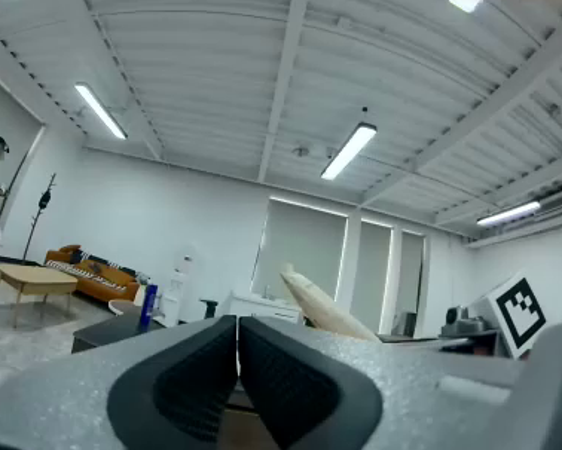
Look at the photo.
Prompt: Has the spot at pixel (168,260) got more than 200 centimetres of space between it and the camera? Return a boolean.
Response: True

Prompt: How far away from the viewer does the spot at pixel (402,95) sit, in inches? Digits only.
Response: 76.0

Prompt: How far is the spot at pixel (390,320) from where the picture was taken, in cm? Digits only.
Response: 418.2

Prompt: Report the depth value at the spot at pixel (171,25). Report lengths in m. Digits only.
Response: 1.383

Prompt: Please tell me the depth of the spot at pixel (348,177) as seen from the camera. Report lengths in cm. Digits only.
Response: 371.2

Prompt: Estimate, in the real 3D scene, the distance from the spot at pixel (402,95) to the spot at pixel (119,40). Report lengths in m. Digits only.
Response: 2.889

